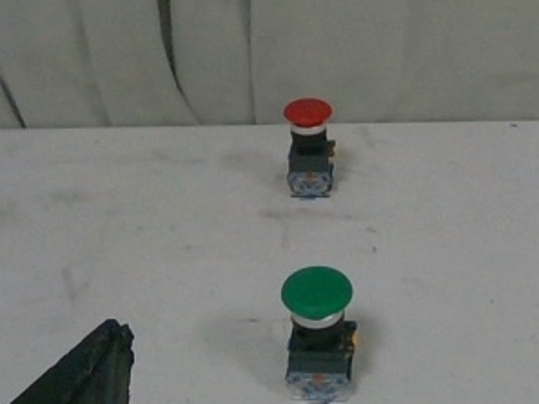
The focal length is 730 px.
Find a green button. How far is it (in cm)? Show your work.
Pixel: (314, 292)
Edges: (282, 293), (351, 293)
Size in the image = 351 − 282 = 69 px
Physical size ≈ 3.6 cm
Depth = focal length × physical size / size in the image = 730 × 3.6 / 69 = 38.1 cm
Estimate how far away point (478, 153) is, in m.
0.651
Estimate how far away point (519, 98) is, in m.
0.683
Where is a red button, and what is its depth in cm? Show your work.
Pixel: (307, 111)
Edges: (284, 113), (331, 113)
Size in the image = 331 − 284 = 47 px
Physical size ≈ 3.7 cm
Depth = focal length × physical size / size in the image = 730 × 3.7 / 47 = 57.5 cm
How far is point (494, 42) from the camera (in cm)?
64.4
